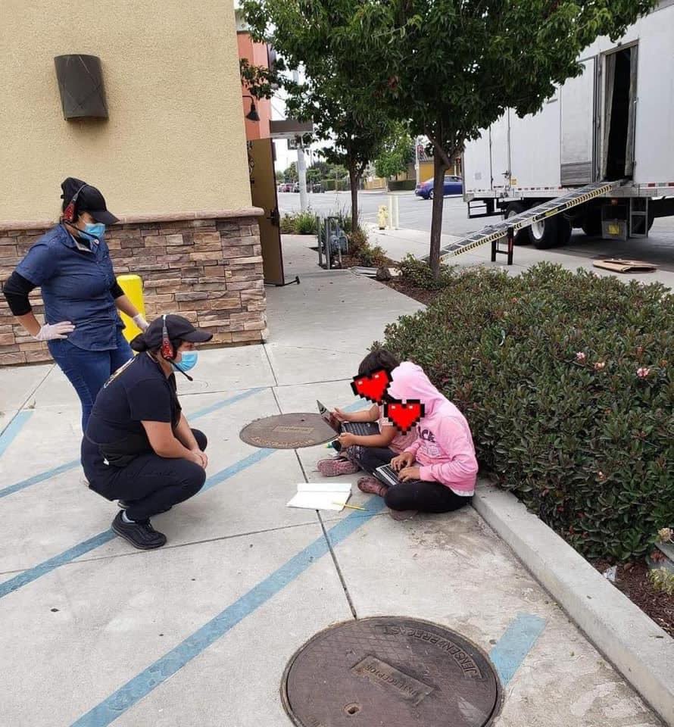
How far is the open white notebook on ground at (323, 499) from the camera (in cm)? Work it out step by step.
Edge pixels: (293, 496), (350, 498)
True size ≈ 33.8 cm
Size in the image = √((350 - 293)² + (498 - 496)²) = 57 px
Focal length ≈ 680 px
Depth = focal length · true size / size in the image = 680 · 33.8 / 57 = 403.2 cm
